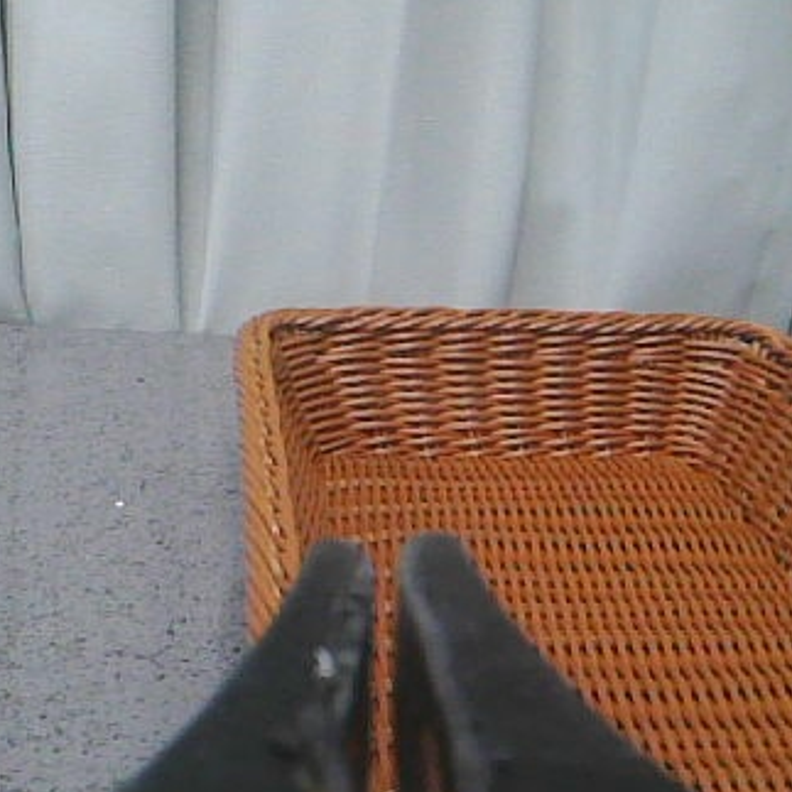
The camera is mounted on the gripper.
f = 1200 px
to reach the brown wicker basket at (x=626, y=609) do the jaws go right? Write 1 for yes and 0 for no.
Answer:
1
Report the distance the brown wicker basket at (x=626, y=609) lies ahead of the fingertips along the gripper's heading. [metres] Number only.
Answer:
0.255
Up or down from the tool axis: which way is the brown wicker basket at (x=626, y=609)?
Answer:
down
